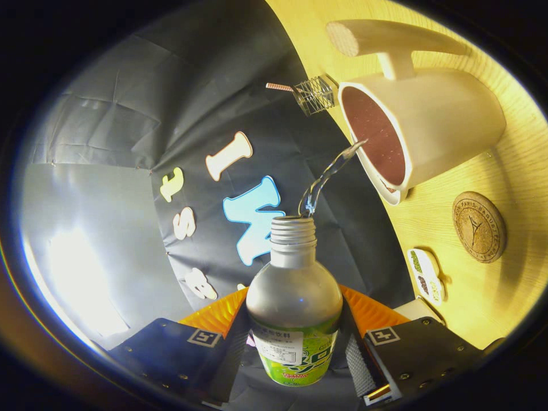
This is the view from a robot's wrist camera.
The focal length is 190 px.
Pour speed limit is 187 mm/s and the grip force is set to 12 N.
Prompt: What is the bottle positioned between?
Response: The gripper's two fingers.

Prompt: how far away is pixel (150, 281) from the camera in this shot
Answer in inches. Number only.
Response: 44.1

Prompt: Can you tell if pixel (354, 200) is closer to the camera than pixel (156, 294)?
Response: Yes

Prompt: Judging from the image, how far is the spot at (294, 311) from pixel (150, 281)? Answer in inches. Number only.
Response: 61.4

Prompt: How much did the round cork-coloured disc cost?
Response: I can't tell its price from the photo.

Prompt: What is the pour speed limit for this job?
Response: 187 mm/s

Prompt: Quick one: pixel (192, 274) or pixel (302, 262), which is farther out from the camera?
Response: pixel (192, 274)

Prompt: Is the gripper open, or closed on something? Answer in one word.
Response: Closed

